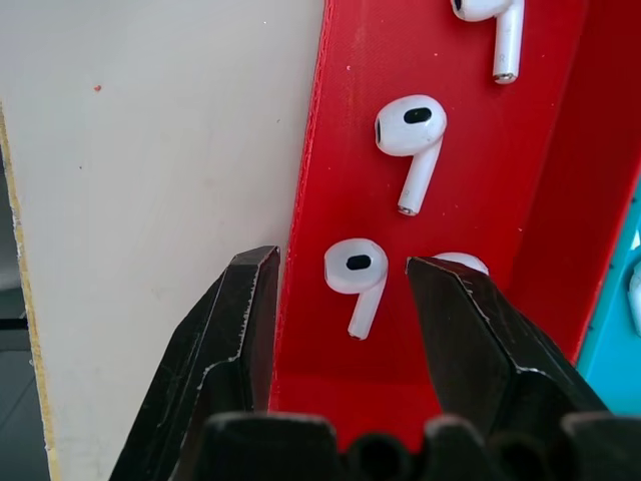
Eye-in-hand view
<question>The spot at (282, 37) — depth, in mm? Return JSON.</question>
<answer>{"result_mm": 102}</answer>
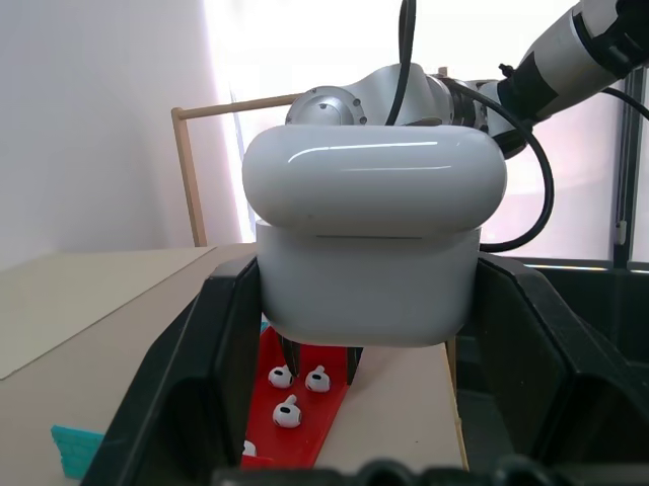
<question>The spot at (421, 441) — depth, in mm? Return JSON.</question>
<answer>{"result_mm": 228}</answer>
